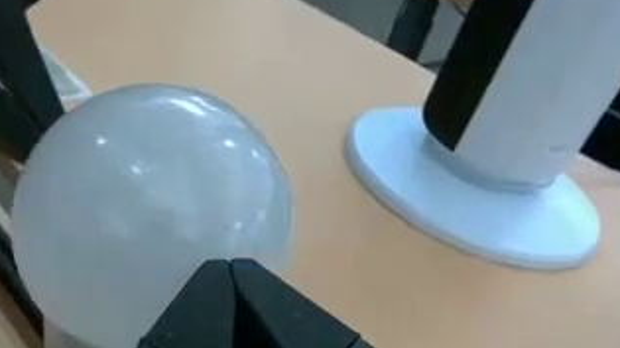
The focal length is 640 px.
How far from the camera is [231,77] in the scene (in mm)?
865

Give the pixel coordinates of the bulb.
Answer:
[146,203]

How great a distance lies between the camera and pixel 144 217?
4.89 inches

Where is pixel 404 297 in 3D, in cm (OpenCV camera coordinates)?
(7.9, 10.9, 59.3)

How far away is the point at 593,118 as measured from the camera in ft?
2.348

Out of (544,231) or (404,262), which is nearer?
(404,262)

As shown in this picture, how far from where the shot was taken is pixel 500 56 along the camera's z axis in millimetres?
676

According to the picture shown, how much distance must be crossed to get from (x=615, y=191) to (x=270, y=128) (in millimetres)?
471

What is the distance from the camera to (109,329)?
0.407 ft

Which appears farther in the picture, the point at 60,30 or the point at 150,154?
the point at 60,30

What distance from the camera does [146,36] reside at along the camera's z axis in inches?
35.24

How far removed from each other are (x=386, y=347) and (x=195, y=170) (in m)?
0.434

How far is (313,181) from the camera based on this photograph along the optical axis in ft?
2.325

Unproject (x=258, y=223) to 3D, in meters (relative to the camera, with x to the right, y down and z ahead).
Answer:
(-0.011, 0.010, 0.132)

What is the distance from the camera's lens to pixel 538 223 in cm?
73.9

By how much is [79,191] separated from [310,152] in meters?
0.639

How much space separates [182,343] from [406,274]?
0.566 meters

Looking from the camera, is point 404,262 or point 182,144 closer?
point 182,144
